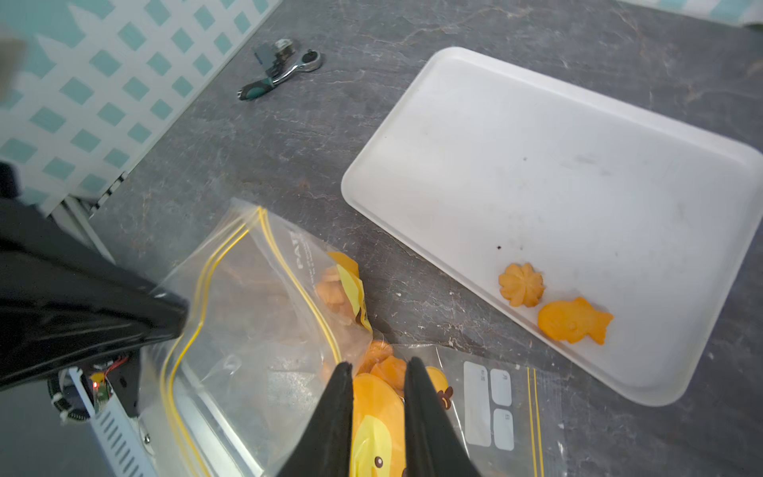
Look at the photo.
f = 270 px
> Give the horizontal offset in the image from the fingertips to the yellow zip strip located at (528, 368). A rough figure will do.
Around 6 inches to the right.
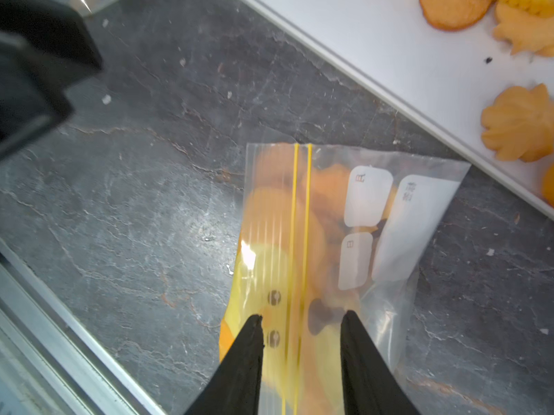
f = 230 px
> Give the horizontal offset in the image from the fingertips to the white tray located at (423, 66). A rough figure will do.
Around 3 inches to the right.
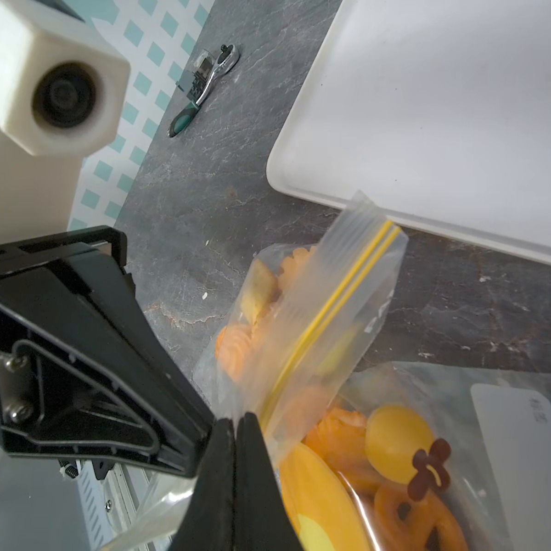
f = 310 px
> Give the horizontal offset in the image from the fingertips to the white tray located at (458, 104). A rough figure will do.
Around 6 inches to the right.
